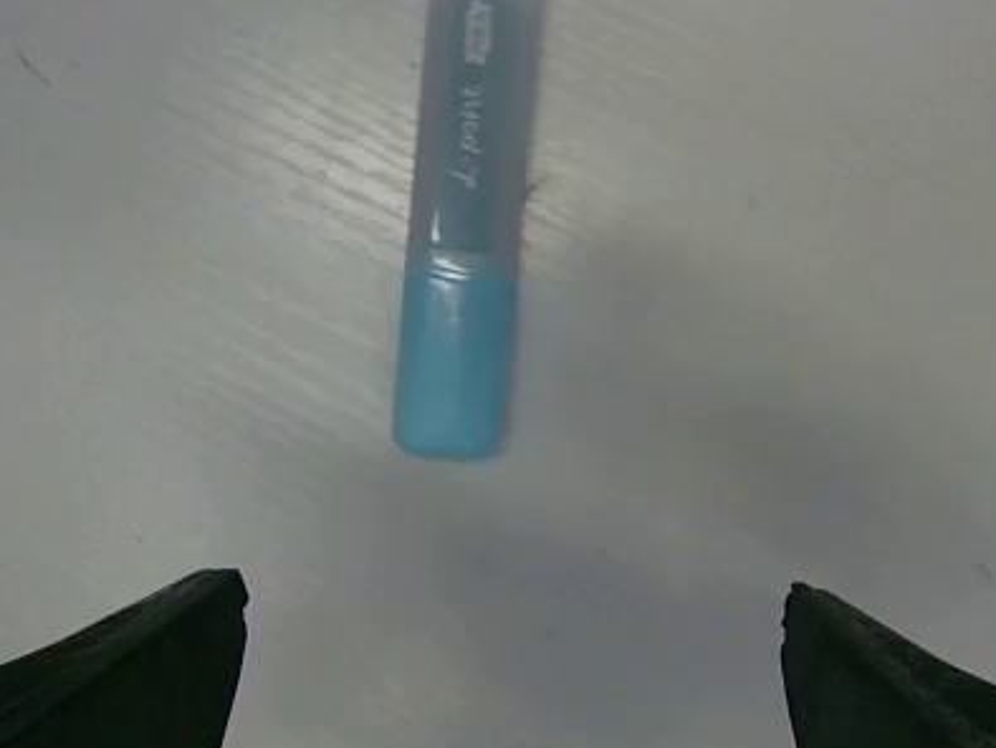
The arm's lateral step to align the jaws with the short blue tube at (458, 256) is 14 mm to the left.
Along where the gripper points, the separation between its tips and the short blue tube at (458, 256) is 99 mm.
